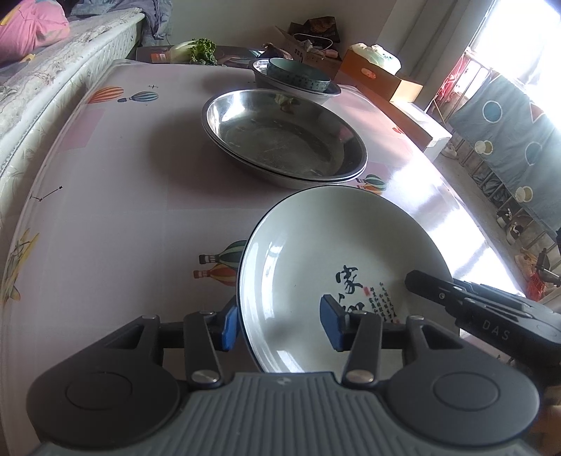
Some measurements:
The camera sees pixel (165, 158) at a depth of 24.1 cm.
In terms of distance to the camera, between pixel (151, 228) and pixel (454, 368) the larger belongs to pixel (151, 228).
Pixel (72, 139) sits 22.1 cm from the camera.
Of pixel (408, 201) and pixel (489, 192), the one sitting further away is pixel (489, 192).
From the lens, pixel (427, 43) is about 106.1 cm away.
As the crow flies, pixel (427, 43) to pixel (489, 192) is 148.6 cm.
